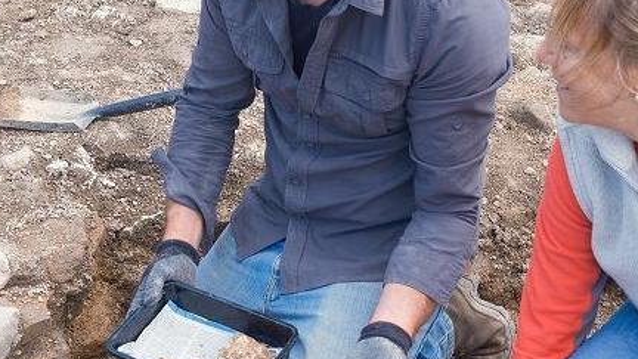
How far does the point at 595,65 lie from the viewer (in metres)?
2.05

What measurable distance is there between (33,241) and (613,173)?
1584mm

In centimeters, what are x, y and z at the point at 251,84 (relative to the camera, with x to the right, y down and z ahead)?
(-16, -23, 305)

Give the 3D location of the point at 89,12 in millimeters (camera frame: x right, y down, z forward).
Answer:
(-815, -592, 4406)

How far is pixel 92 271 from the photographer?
332 centimetres

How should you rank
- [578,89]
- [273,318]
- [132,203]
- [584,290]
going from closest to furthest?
[578,89] → [584,290] → [273,318] → [132,203]

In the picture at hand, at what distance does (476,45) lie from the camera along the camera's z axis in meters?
2.61

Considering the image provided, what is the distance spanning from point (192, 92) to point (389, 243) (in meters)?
0.61

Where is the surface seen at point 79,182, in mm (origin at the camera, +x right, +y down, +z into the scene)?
(-678, 8, 3501)

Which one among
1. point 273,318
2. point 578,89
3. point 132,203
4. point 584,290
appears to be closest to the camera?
point 578,89

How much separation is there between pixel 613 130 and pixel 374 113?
68 centimetres

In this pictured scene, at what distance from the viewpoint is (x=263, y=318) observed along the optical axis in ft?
9.43

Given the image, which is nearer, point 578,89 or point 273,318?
point 578,89

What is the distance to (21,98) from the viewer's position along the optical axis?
12.6 feet

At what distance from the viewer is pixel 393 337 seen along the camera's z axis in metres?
2.65

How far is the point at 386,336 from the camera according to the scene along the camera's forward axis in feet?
8.67

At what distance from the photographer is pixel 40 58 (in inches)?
161

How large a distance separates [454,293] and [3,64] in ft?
5.88

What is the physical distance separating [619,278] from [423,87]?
58cm

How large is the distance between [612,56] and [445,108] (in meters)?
0.66

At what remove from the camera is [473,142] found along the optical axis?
107 inches

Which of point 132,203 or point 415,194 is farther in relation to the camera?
point 132,203

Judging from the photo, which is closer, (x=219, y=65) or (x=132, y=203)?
(x=219, y=65)
